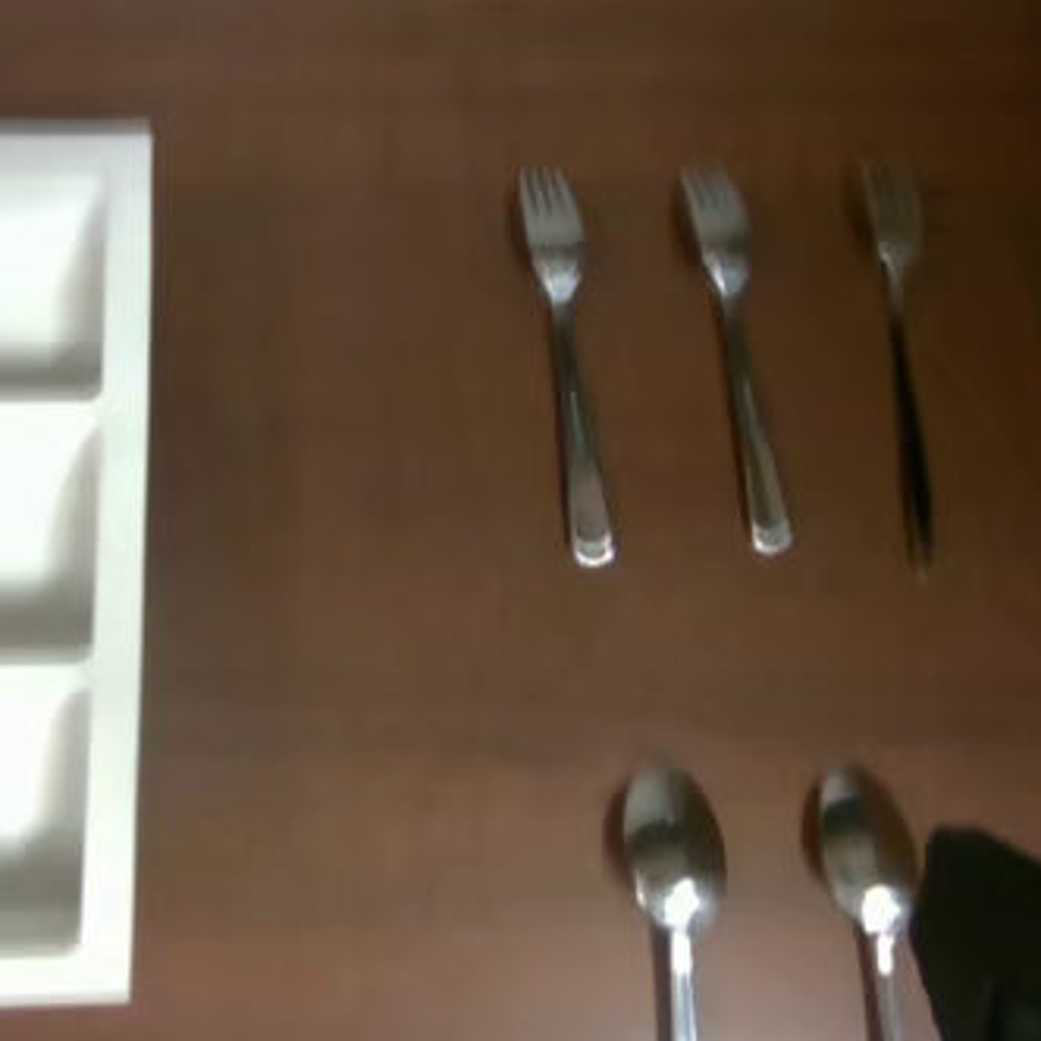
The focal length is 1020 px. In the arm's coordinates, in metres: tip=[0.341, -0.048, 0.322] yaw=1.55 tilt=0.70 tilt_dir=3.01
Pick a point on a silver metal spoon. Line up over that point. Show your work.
Silver metal spoon: pixel (672, 848)
Where the gripper would land: (342, 796)
Error right in the image ≈ 0.134 m
Error up in the image ≈ -0.020 m
Image right, in the arm's axes = (cos(yaw), sin(yaw)) = (cos(1.55), sin(1.55)) = (0.021, 1.000)
Image up, in the arm's axes = (-sin(yaw), cos(yaw)) = (-1.000, 0.021)
Move = error right · image right + error up · image up = 0.134 · (0.021, 1.000) + (-0.020) · (-1.000, 0.021) = (0.023, 0.134) m
Goal = tip + move = (0.341, -0.048) + (0.023, 0.134) = (0.364, 0.086) m
Distance to move = √(0.023² + 0.134²) = 0.136 m
Lined up already (within 0.02 m)? 0.136 ≥ 0.02, so no
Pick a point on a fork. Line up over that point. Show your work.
Fork: pixel (556, 236)
Where the gripper would land: (342, 796)
Error right in the image ≈ 0.093 m
Error up in the image ≈ 0.253 m
Image right, in the arm's axes = (cos(yaw), sin(yaw)) = (cos(1.55), sin(1.55)) = (0.021, 1.000)
Image up, in the arm's axes = (-sin(yaw), cos(yaw)) = (-1.000, 0.021)
Move = error right · image right + error up · image up = 0.093 · (0.021, 1.000) + 0.253 · (-1.000, 0.021) = (-0.251, 0.098) m
Goal = tip + move = (0.341, -0.048) + (-0.251, 0.098) = (0.090, 0.050) m
Distance to move = √((-0.251)² + 0.098²) = 0.269 m
Lined up already (within 0.02 m)? 0.269 ≥ 0.02, so no
